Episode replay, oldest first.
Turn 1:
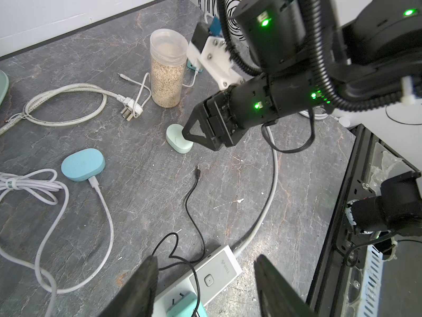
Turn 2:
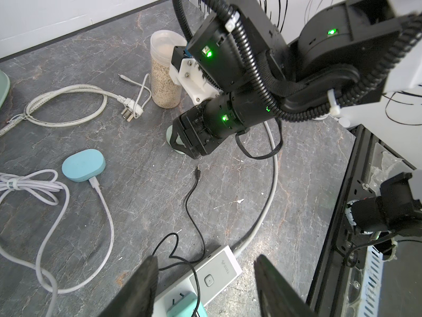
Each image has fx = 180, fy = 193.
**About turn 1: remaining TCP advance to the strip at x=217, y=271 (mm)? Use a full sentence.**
The along-axis distance from the fingertips to the strip at x=217, y=271 works out to 104 millimeters.

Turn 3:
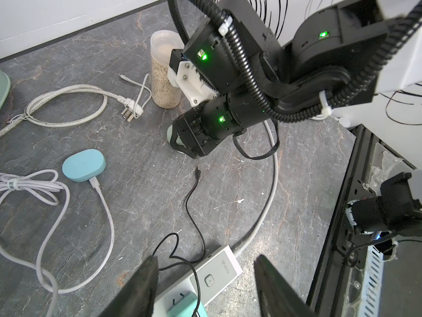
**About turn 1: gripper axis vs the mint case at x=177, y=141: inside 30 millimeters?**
No.

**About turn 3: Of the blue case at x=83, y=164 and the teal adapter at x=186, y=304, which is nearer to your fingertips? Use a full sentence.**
Among the blue case at x=83, y=164 and the teal adapter at x=186, y=304, the end effector's fingertips are closer to the teal adapter.

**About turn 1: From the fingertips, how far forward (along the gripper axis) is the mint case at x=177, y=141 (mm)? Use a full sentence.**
Ignoring sideways offset, the mint case at x=177, y=141 is ahead of the fingertips along the gripper's axis by 270 millimeters.

